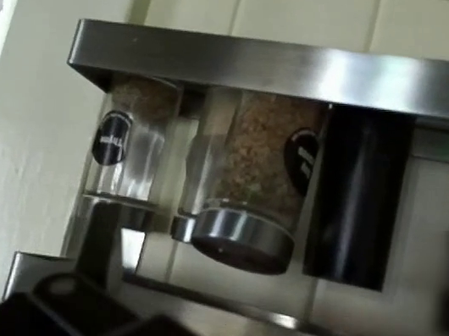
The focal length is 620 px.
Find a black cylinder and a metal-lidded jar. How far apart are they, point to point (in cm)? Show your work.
Black cylinder: at (360, 196), depth: about 28.8 cm
Metal-lidded jar: at (265, 162), depth: about 27.6 cm
Difference across the image: about 4.8 cm
Depth difference = 28.8 - 27.6 = 1.2 cm
Distance = sqrt(difference across the image^2 + depth difference^2) = sqrt(4.8^2 + 1.2^2) = 4.9 cm
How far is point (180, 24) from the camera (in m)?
0.403
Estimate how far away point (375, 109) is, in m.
0.269
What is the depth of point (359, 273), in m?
0.284
